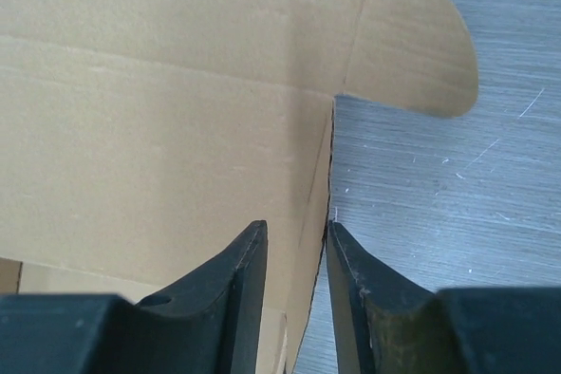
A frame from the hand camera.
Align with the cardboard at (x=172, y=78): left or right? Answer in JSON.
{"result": "left"}
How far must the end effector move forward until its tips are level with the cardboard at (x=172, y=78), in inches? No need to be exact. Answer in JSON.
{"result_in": 6}
